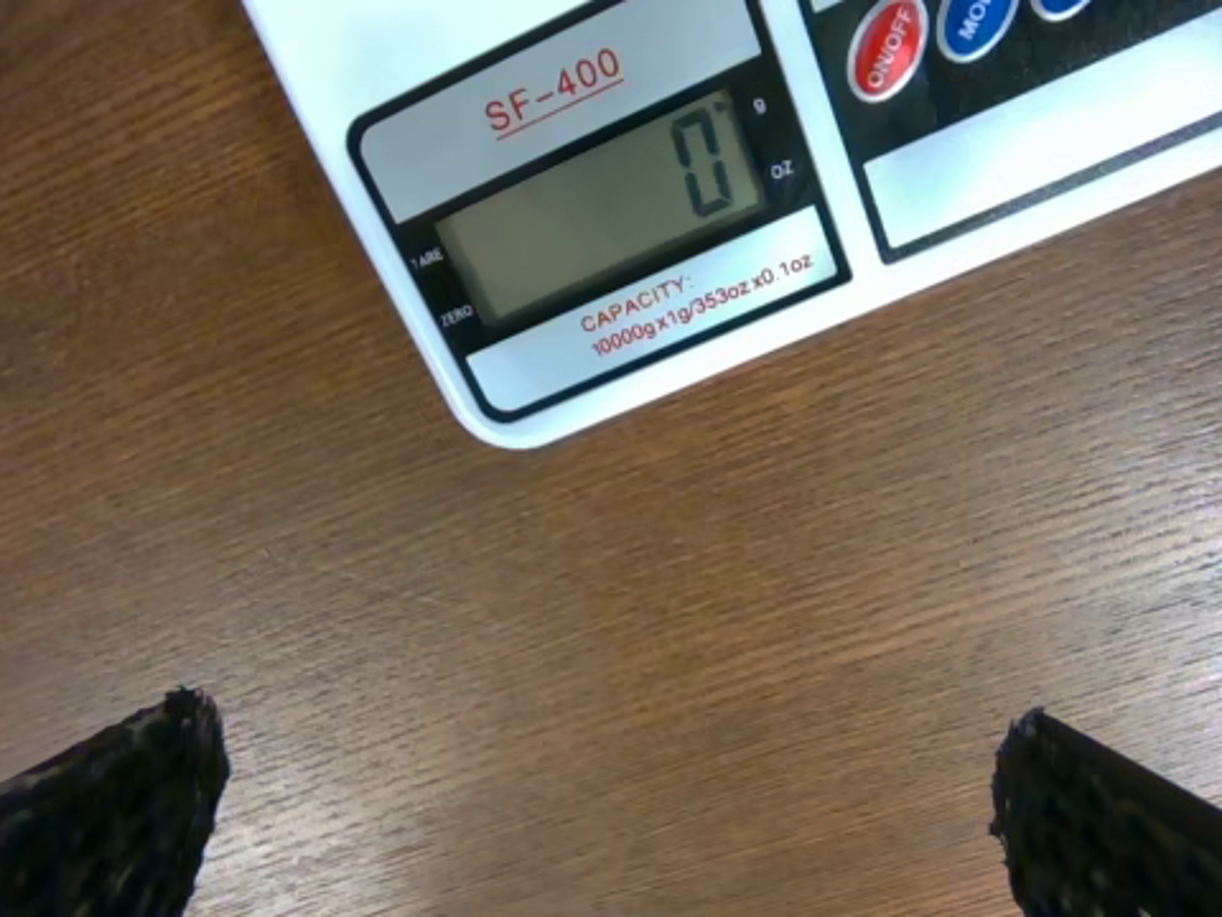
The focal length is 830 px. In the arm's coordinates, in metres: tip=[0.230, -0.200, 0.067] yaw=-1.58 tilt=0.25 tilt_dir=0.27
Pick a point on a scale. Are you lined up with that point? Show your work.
Scale: pixel (655, 179)
Where the gripper would land: (646, 545)
Gap right in the picture ≈ 0.001 m
Gap up in the picture ≈ 0.069 m
Picture right, in the arm's axes = (cos(yaw), sin(yaw)) = (cos(-1.58), sin(-1.58)) = (-0.009, -1.000)
Picture up, in the arm's axes = (-sin(yaw), cos(yaw)) = (1.000, -0.009)
Move = gap right · picture right + gap up · picture up = 0.001 · (-0.009, -1.000) + 0.069 · (1.000, -0.009) = (0.069, -0.002) m
New position = tip + move = (0.230, -0.200) + (0.069, -0.002) = (0.299, -0.202) m
Length of the move = √(0.069² + (-0.002)²) = 0.069 m
Lined up (within 0.02 m)? 0.069 ≥ 0.02, so no
